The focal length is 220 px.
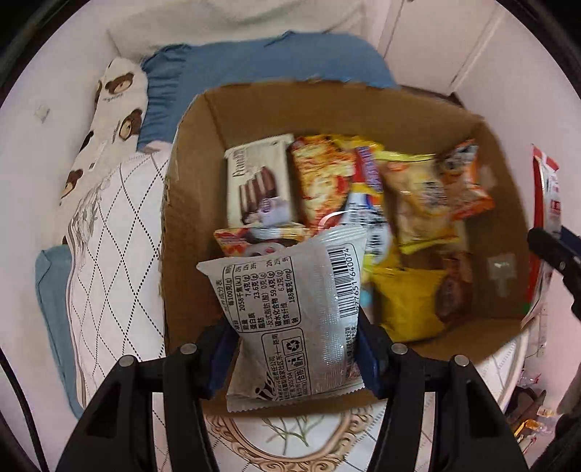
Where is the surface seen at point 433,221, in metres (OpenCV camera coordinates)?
(0.154, -0.027, 0.207)

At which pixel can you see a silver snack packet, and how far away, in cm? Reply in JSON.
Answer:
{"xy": [294, 312], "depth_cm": 8.7}

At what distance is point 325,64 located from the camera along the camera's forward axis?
77.5cm

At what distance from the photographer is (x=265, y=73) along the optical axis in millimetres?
762

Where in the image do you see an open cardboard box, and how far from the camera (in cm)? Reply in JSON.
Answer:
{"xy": [189, 203], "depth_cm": 16.2}

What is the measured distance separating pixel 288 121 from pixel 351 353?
8.44 inches

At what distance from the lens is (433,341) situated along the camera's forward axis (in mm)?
184

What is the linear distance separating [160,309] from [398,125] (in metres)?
0.351

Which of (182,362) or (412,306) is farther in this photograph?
(412,306)

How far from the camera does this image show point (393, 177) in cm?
22.2

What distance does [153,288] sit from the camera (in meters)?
0.225

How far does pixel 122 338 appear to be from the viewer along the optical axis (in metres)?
0.216

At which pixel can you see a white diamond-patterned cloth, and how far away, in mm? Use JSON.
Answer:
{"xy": [120, 232], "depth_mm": 236}

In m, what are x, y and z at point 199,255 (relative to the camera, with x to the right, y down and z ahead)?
(-0.076, 0.007, 0.170)

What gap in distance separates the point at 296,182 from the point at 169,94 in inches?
40.53

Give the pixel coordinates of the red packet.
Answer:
[548,203]

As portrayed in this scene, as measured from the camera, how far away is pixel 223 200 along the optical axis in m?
0.221

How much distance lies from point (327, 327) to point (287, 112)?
7.83 inches

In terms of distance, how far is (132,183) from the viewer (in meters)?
0.243

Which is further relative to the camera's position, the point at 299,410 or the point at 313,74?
the point at 313,74

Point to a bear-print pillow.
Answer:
[116, 105]

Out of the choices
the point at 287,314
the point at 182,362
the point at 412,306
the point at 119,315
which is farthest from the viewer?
the point at 119,315
